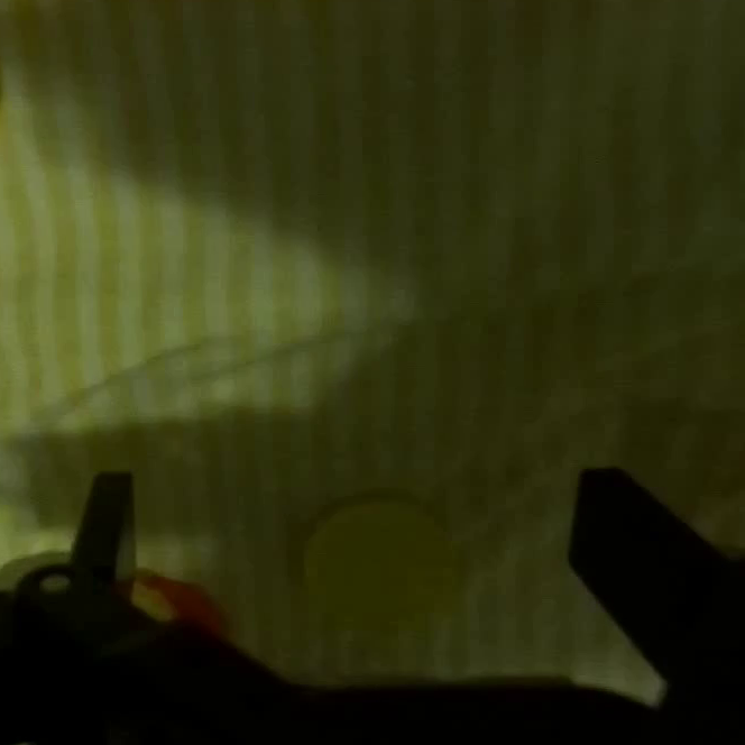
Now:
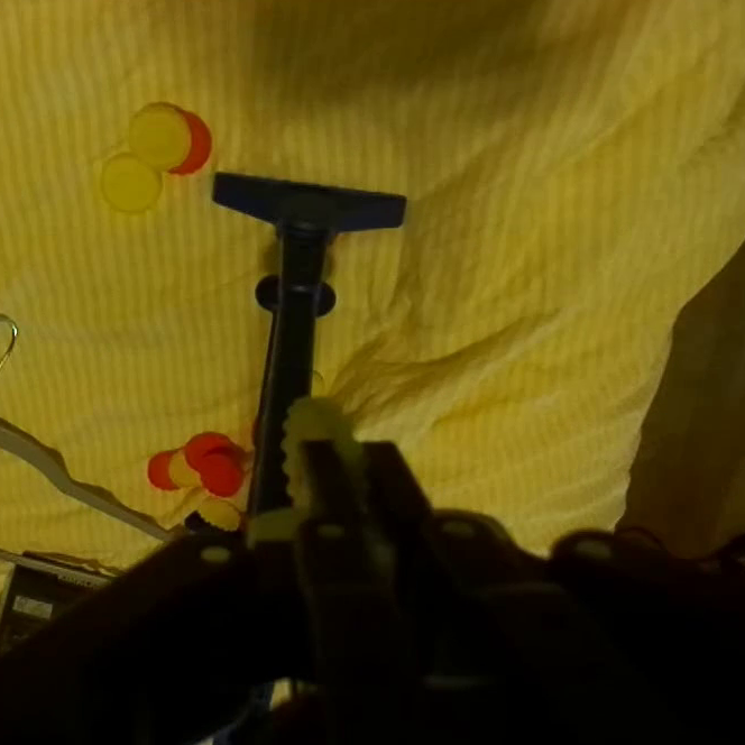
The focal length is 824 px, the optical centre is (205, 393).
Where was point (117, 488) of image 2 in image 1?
out of view
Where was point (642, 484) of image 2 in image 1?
out of view
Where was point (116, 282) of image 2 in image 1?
out of view
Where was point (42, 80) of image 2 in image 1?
out of view
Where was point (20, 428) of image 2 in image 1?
out of view
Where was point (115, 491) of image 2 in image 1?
out of view
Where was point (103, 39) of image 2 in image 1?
out of view
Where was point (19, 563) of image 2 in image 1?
out of view
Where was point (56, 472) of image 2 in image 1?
out of view
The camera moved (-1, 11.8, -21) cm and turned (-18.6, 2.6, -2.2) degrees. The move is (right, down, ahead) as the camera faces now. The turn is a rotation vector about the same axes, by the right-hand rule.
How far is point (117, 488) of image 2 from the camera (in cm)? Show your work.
Same point in image 1: out of view, so can't triangulate
Depth ≈ 57.6 cm
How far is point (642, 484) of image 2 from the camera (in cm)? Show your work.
Same point in image 1: out of view, so can't triangulate
Depth ≈ 167.8 cm
